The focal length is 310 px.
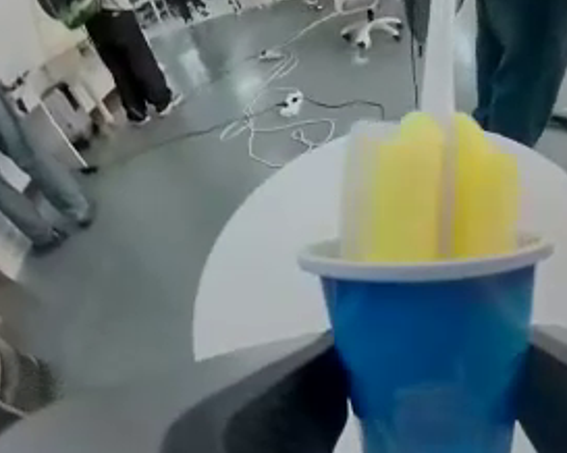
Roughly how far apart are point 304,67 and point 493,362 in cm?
258.9

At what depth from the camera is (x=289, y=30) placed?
3.06m

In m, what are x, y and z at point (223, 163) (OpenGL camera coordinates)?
(-0.342, 0.343, -1.842)

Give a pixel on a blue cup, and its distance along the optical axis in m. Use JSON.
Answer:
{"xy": [435, 358], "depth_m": 0.064}

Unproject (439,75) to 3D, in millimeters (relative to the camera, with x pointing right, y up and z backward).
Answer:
(44, 47, -80)

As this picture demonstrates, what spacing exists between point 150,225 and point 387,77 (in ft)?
5.45

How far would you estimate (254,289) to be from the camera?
379 millimetres

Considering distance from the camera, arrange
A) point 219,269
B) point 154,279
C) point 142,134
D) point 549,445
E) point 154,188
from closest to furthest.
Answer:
1. point 549,445
2. point 219,269
3. point 154,279
4. point 154,188
5. point 142,134

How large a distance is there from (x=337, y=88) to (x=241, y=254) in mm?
1865

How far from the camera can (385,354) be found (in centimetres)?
7.0

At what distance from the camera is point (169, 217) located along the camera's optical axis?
171.1 centimetres

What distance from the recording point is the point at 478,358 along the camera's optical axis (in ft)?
0.20

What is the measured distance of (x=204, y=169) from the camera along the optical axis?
186.7cm

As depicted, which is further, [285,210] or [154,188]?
[154,188]

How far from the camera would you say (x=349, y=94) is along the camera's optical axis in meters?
1.88

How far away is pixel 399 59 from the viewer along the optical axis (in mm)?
2006

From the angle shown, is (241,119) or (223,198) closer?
(223,198)

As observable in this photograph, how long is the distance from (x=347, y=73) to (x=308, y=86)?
0.29 meters
